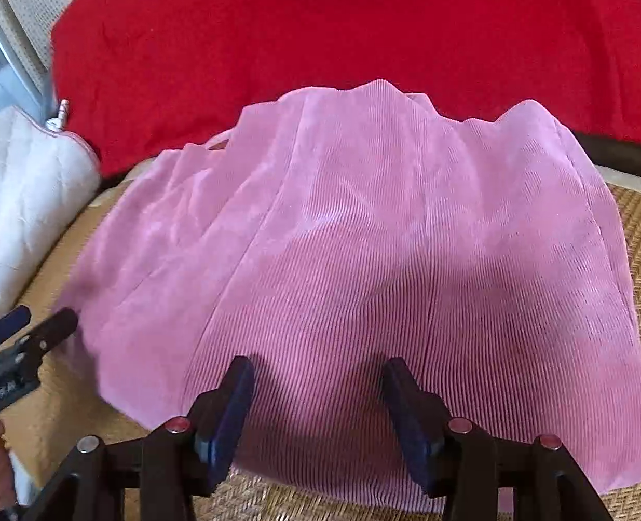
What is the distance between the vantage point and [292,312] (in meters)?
0.134

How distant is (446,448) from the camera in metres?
0.069

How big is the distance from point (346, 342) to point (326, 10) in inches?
12.88

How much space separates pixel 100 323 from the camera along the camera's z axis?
16.0cm

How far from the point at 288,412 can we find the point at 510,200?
0.157 m

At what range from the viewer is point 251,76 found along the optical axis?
31.4 centimetres

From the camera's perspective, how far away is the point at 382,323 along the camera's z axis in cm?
12.9

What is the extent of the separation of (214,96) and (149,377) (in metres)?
0.333

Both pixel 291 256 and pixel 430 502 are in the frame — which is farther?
pixel 291 256

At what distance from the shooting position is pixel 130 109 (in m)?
0.392

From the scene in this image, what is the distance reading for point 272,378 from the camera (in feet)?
0.392

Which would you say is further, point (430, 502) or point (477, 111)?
point (477, 111)

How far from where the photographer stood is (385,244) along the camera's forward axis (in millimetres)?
151

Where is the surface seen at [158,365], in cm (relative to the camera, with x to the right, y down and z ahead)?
(-7.7, 4.9, 13.2)

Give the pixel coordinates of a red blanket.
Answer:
(386,2)

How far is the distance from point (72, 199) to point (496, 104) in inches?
22.70

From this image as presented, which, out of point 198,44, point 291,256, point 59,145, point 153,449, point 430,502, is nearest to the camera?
point 153,449

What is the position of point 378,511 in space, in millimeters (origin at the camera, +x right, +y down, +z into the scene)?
(26, 109, 107)
